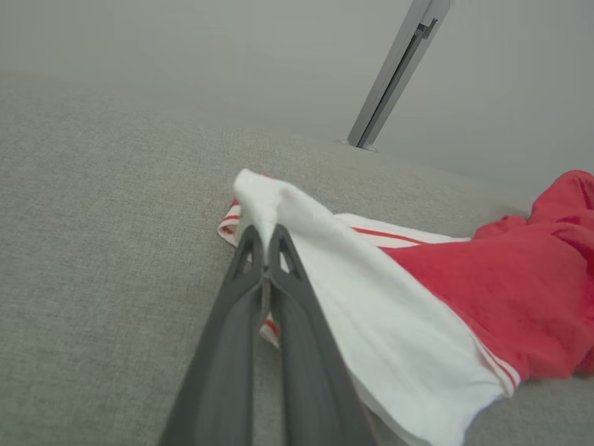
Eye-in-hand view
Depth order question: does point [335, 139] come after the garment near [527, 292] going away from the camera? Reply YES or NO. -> YES.
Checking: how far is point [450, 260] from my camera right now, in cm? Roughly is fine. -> 19 centimeters.
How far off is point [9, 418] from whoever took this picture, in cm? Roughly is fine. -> 11 centimeters.
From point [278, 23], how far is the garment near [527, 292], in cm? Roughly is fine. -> 55 centimeters.
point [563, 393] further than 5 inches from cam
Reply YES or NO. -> YES.
